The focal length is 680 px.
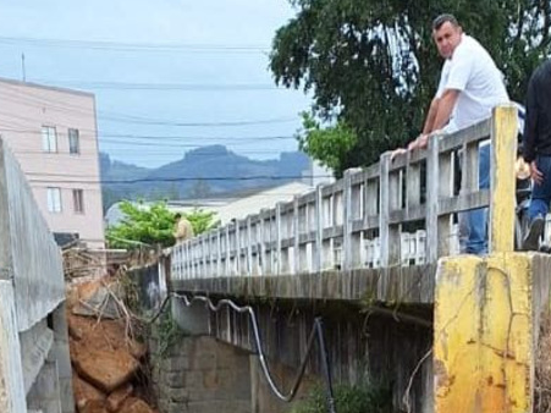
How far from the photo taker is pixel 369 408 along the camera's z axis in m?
5.92

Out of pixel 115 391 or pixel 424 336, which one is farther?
pixel 115 391

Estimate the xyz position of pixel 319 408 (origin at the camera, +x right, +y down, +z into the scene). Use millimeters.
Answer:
(425, 1947, 6419)

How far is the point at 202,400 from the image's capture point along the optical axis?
14511mm

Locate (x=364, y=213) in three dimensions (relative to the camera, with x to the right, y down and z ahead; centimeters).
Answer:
(60, 5, 456)

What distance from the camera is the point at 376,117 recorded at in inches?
651

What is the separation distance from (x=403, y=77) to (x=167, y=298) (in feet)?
25.7

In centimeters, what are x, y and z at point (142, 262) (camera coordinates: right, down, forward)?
(-396, 168, 2031)

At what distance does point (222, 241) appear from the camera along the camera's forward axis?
10.2 meters

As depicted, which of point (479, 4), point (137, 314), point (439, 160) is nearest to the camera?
point (439, 160)

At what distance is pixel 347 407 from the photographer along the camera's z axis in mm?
5990

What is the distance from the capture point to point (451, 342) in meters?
3.04

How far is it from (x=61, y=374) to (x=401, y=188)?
11.6 m

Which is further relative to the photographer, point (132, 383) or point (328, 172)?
point (328, 172)

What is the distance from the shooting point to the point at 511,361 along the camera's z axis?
3.02 metres

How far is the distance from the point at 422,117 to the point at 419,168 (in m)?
12.8

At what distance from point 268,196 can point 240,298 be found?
4378 cm

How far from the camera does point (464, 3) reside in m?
14.9

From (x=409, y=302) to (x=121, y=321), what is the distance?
49.8ft

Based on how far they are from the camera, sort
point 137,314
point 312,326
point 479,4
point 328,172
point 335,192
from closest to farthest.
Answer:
point 335,192
point 312,326
point 479,4
point 137,314
point 328,172

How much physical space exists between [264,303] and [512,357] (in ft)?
18.3

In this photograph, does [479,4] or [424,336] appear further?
[479,4]

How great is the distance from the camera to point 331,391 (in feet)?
19.1
